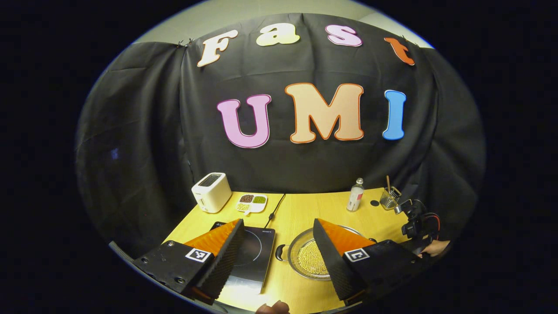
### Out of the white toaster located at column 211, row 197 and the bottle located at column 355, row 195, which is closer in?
the bottle

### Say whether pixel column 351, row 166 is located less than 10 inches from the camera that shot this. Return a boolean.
false

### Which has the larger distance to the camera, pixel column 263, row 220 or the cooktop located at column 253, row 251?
pixel column 263, row 220

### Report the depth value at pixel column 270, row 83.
537 millimeters

